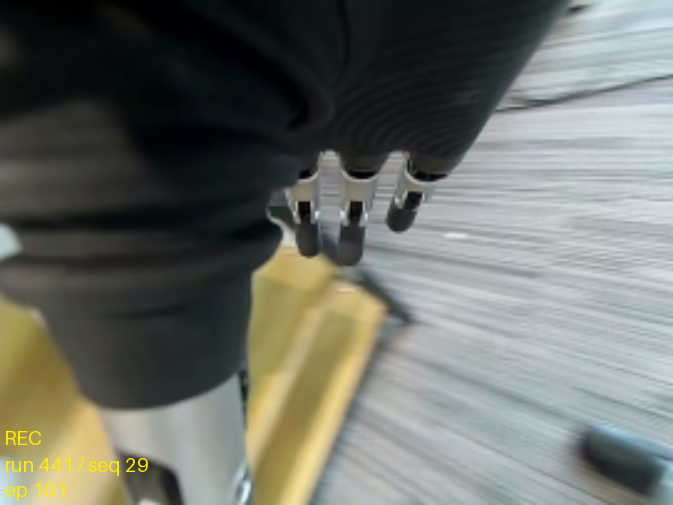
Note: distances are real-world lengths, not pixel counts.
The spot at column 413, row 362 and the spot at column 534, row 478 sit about 22.7 cm from each other.
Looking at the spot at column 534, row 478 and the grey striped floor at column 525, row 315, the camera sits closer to the spot at column 534, row 478.
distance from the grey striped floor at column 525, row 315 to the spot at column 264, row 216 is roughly 57.9 cm
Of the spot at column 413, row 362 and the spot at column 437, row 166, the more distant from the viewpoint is the spot at column 413, row 362.
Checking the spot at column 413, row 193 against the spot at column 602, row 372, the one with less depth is the spot at column 413, row 193.
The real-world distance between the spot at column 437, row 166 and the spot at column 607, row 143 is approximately 68.1 cm.
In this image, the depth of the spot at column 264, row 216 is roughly 6.1 cm.
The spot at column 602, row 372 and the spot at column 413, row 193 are 50.2 cm apart.
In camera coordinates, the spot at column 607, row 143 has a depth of 56.5 cm.
